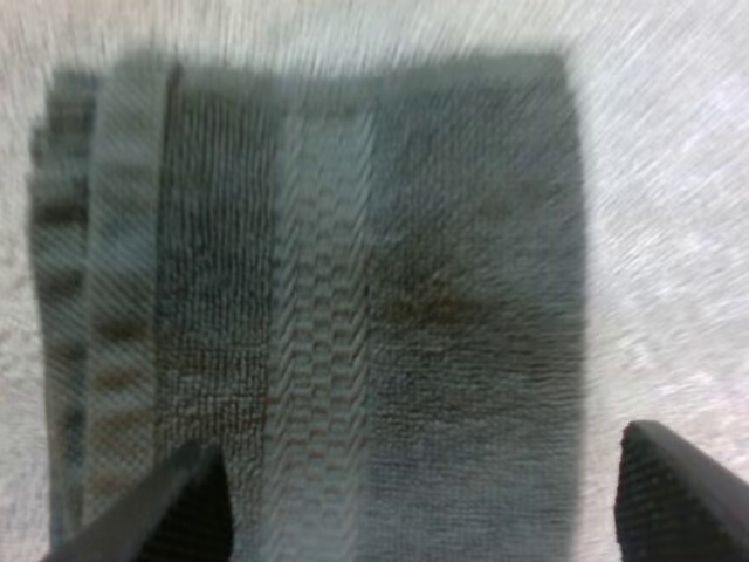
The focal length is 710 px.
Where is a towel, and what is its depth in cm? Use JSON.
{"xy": [318, 275], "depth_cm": 18.7}
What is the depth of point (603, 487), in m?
0.226
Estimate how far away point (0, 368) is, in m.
0.226
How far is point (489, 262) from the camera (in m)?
0.177
